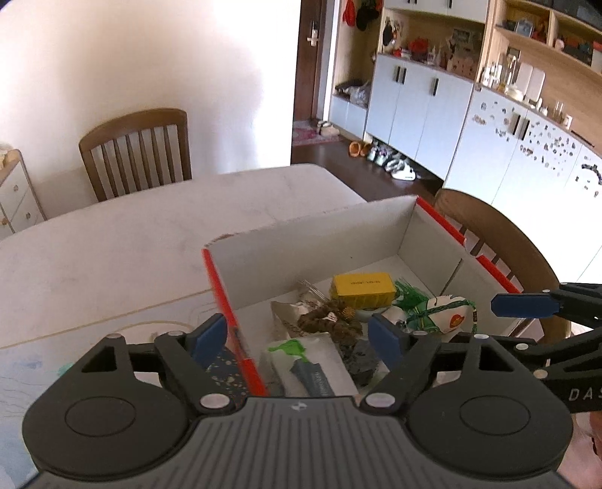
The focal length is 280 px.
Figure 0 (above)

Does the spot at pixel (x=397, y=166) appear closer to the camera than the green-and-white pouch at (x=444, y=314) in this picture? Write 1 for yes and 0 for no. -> 0
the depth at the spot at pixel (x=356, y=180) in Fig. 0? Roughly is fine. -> ~215cm
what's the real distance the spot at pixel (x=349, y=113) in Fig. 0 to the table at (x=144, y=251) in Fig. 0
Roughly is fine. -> ~271cm
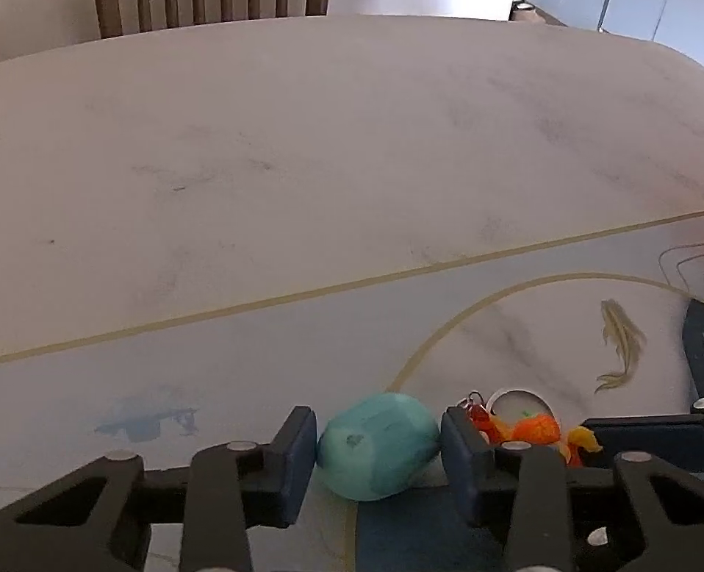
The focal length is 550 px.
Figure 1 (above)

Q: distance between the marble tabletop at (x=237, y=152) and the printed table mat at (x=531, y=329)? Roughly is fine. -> ~18cm
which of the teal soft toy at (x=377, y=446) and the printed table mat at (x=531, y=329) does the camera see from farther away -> the printed table mat
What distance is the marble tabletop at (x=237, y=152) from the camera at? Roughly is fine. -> ~29cm
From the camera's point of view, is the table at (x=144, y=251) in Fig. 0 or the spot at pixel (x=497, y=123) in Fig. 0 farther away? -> the spot at pixel (x=497, y=123) in Fig. 0
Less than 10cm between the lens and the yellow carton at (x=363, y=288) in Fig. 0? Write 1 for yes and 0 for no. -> 0
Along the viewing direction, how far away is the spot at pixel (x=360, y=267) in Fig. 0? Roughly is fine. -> ~39cm
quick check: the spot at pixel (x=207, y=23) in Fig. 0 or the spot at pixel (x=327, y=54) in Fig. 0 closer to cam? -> the spot at pixel (x=207, y=23) in Fig. 0
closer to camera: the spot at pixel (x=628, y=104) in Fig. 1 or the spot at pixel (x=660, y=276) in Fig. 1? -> the spot at pixel (x=660, y=276) in Fig. 1
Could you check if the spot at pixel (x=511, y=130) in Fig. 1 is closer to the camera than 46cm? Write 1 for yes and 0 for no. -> 1
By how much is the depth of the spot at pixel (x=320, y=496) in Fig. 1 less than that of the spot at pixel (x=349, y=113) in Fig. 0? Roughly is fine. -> 243cm
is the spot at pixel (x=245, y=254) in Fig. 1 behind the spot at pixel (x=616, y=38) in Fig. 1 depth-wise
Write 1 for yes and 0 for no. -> 0
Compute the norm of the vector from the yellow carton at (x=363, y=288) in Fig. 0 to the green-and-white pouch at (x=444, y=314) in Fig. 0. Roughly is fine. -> ~10cm
